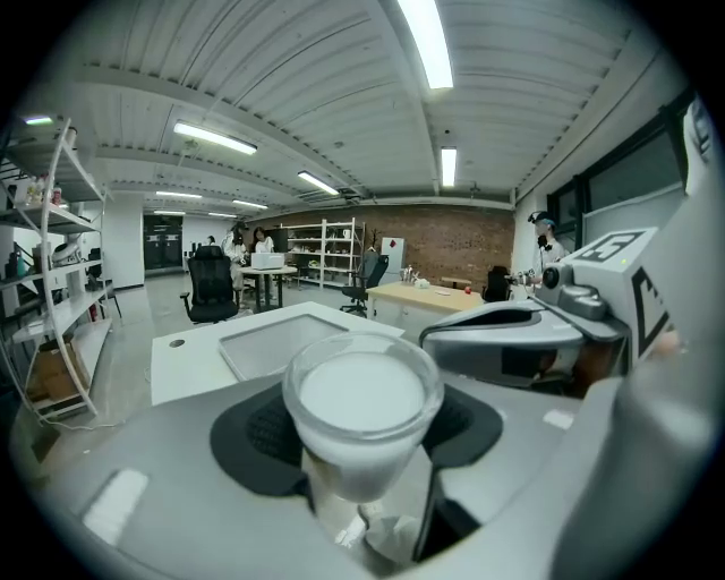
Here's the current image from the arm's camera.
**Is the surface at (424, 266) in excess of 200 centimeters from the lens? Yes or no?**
Yes.

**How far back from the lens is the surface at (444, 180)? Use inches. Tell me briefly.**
The depth of the surface at (444, 180) is 88.7 inches.

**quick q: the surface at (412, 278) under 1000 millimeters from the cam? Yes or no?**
No.

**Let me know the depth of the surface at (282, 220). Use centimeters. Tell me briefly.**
The surface at (282, 220) lies at roughly 535.5 centimeters from the camera.

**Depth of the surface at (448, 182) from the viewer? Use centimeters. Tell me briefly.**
The camera sees the surface at (448, 182) at a depth of 231.2 centimeters.

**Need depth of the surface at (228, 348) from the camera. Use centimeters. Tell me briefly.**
The depth of the surface at (228, 348) is 37.8 centimeters.

